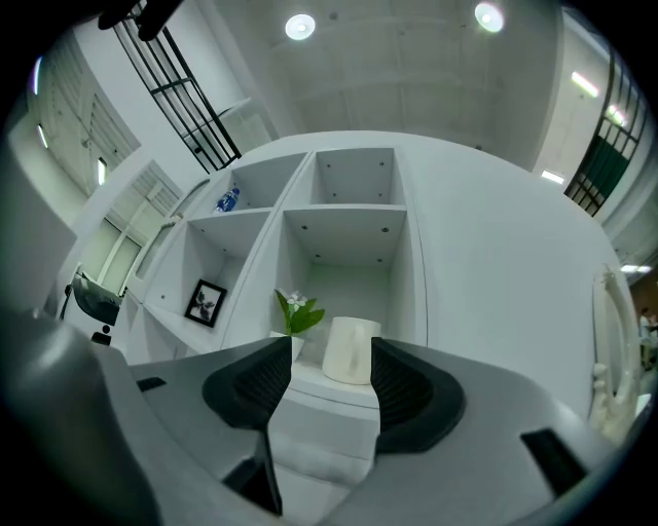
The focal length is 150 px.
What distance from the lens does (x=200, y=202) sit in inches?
18.43

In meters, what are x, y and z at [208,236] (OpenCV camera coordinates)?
(-0.465, -0.093, 0.499)

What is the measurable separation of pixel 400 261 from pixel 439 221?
34.2 cm

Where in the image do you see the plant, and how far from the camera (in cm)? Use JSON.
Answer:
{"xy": [294, 318], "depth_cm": 27.4}

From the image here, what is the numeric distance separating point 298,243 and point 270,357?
0.356 meters

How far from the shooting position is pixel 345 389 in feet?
0.489

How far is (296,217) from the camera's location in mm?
337

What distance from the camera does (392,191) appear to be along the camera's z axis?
458 mm

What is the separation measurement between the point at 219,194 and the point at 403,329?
76.6cm

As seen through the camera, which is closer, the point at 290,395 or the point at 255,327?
the point at 290,395

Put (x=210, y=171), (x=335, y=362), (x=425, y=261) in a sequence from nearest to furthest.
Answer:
(x=335, y=362) → (x=425, y=261) → (x=210, y=171)

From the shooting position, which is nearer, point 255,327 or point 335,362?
point 335,362

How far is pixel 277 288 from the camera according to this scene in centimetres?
32.3

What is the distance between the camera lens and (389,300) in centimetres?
39.5

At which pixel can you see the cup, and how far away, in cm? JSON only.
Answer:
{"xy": [352, 349], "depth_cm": 18.4}

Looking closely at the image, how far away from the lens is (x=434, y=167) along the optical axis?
2.184 ft

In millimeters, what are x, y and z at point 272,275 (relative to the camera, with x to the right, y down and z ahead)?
(-118, 30, 309)

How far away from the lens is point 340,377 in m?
0.169

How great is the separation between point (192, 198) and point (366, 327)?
0.803 metres
